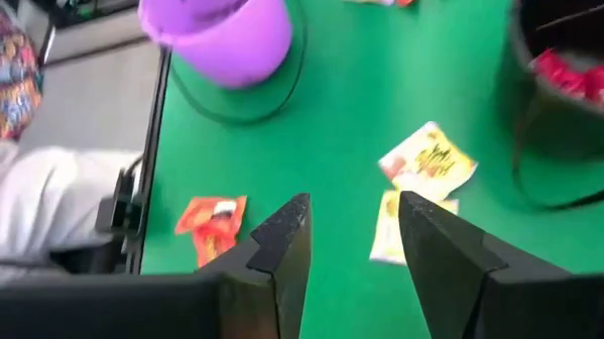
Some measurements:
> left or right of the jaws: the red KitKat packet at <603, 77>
right
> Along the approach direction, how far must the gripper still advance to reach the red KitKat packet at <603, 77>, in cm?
25.4
